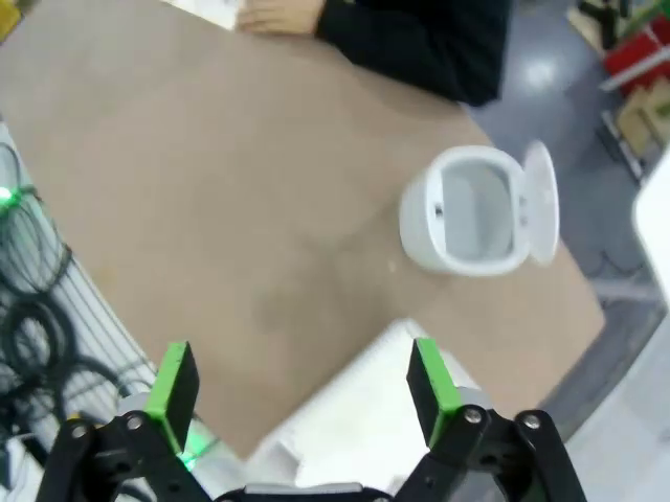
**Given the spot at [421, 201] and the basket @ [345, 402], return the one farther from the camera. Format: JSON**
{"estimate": "basket @ [345, 402]"}

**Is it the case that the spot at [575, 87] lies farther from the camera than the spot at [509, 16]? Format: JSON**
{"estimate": true}

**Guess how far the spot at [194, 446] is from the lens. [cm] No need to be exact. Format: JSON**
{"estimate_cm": 60}

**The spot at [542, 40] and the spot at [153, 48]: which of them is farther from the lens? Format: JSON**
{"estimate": "spot at [542, 40]"}

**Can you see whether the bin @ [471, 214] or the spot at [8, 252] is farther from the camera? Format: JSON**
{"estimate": "spot at [8, 252]"}

